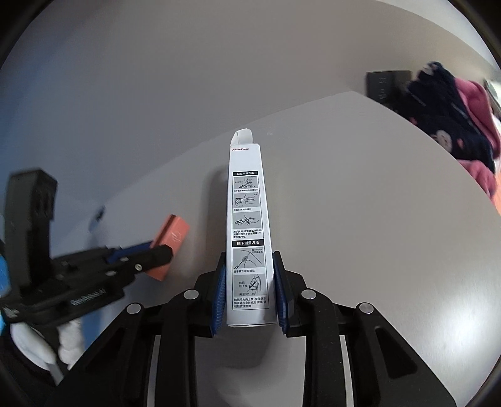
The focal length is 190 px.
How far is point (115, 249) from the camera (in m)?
0.154
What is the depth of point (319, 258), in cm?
14.5
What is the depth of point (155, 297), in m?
0.165
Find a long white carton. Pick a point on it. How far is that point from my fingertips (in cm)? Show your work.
Where the fingertips would meet: pixel (253, 263), depth ≈ 12.9 cm
Long white carton: pixel (249, 262), depth ≈ 10.4 cm
Forward = object depth − fingertip depth = 10.4 − 12.9 = -2.5 cm
Right of the fingertips ≈ -0.2 cm
Down from the fingertips ≈ -0.8 cm
Distance = √(forward² + right² + down²) = √((-2.5)² + (-0.2)² + (-0.8)²) = 2.6 cm
